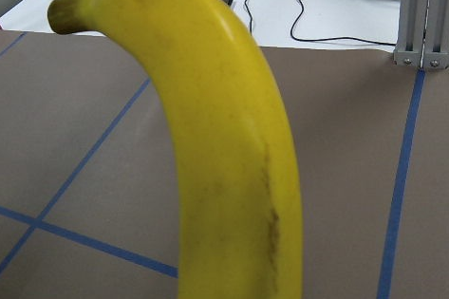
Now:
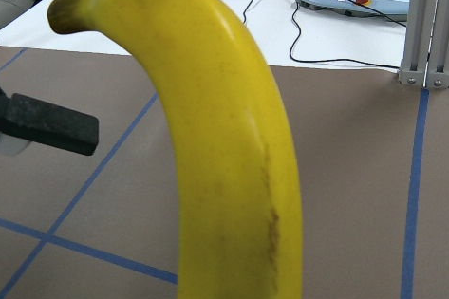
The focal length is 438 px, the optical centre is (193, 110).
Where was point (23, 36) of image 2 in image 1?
[27, 18]
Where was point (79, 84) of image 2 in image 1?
[75, 68]
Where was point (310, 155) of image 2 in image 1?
[299, 140]
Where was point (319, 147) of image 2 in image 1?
[308, 132]
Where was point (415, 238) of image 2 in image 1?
[398, 226]
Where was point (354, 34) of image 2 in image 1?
[358, 11]
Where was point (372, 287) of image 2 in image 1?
[350, 276]
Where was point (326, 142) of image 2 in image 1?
[315, 127]
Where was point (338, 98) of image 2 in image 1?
[331, 80]
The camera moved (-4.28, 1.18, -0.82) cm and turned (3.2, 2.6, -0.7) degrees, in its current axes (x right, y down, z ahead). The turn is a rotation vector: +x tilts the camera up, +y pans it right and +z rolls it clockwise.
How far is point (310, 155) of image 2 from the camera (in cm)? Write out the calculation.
In image 1: (299, 140)
Lens distortion: small
Without the rotation = (299, 140) rotated by (-3.2, -2.6, 0.7) degrees = (278, 165)
Disparity in x = 278 − 310 = -32 px
Pixels from centre = 278 − 193 = 85 px
Depth = (focal length × move right − pixels from centre × move ahead) / disparity = (438 × (-4.28) − 85 × (-0.82)) / (-32) = (-1874.64 − (-69.7)) / (-32) = -1804.94 / (-32) = 56.4 cm
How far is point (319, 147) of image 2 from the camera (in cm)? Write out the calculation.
In image 1: (308, 132)
Lens distortion: small
Without the rotation = (308, 132) rotated by (-3.2, -2.6, 0.7) degrees = (287, 158)
Disparity in x = 287 − 319 = -32 px
Pixels from centre = 287 − 193 = 94 px
Depth = (focal length × move right − pixels from centre × move ahead) / disparity = (438 × (-4.28) − 94 × (-0.82)) / (-32) = (-1874.64 − (-77.08)) / (-32) = -1797.56 / (-32) = 56.2 cm
